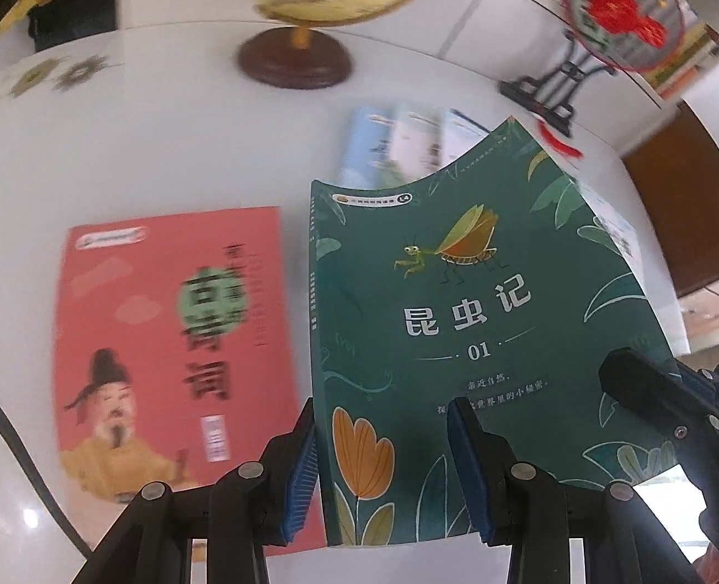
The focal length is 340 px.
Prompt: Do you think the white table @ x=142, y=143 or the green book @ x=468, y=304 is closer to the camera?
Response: The green book

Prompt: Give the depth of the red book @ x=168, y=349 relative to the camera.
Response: 0.177 m

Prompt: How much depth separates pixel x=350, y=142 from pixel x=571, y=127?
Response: 0.225 m

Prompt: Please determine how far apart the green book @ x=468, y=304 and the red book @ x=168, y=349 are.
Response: 0.170 m

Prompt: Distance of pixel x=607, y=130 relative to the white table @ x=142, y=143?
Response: 0.818 m

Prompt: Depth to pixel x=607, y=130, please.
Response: 0.529 m

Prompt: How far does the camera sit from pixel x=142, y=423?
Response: 0.155 m

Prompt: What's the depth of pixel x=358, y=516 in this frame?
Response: 0.095 m

